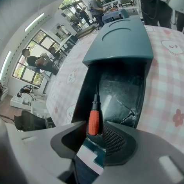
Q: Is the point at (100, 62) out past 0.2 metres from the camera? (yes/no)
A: No
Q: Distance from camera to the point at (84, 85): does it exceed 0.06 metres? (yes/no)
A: Yes
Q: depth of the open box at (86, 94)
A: 0.149 metres or so.
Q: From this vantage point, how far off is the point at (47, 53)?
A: Its depth is about 3.196 metres.
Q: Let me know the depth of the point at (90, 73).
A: It's 0.149 metres away.
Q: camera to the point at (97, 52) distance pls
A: Approximately 0.121 metres.
